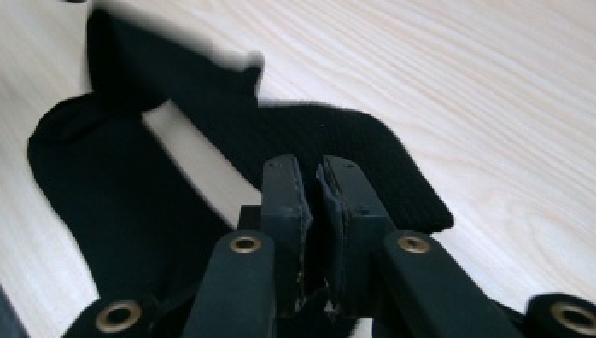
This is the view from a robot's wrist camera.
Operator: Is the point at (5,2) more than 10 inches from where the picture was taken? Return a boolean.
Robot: True
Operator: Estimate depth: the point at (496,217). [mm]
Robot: Estimated at 236 millimetres.
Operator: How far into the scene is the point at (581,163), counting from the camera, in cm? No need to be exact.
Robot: That's 25 centimetres.
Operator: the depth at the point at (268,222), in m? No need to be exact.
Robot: Depth: 0.08 metres.
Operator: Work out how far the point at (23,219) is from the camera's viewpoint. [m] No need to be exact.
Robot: Roughly 0.24 metres from the viewpoint.
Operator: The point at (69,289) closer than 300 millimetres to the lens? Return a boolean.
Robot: True
